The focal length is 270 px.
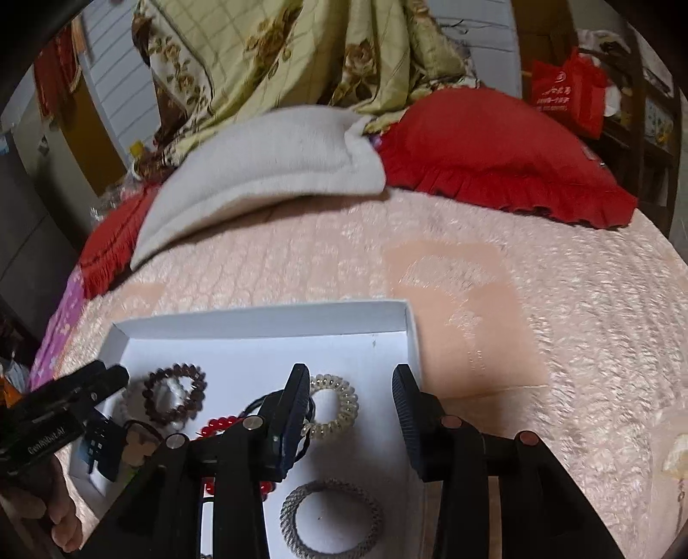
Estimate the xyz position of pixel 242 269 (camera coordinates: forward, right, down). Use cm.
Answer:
(26.9, -11.1, -3.9)

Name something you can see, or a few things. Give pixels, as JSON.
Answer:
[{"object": "clear coil", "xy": [348, 408]}, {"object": "grey coil tie", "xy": [292, 511]}, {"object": "red bag", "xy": [567, 90]}]

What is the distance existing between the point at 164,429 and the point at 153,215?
333 millimetres

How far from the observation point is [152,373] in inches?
7.87

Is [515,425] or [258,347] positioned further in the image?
[258,347]

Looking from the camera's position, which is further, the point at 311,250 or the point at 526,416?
the point at 311,250

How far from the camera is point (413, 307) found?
0.615 ft

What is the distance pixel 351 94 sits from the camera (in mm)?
617

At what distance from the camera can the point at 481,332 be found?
6.41 inches

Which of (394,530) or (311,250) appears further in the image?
(311,250)

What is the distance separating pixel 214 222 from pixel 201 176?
6.9cm

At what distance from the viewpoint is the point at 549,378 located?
0.430 ft

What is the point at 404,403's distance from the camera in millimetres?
96

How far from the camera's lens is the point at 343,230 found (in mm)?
267

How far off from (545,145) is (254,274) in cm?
36.5

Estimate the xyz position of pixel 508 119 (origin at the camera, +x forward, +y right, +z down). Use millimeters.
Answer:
(225, 205, -235)

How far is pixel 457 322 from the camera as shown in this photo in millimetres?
172

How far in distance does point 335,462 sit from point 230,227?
0.327 metres
